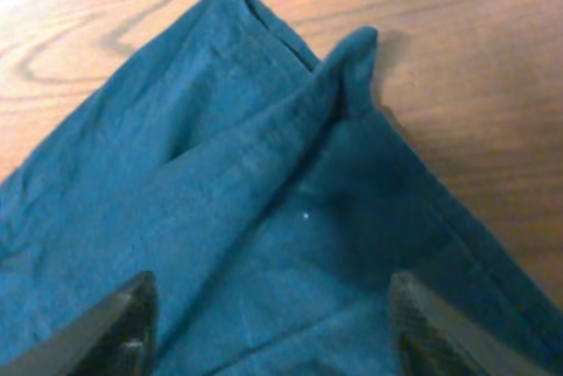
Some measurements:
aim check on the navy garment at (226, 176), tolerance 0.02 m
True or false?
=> false
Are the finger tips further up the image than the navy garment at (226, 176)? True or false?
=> false
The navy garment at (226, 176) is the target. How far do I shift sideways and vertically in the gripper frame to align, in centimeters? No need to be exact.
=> 3 cm left, then 3 cm down
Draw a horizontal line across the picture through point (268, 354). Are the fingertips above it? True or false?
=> true
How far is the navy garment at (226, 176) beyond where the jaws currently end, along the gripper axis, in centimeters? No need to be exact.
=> 13 cm
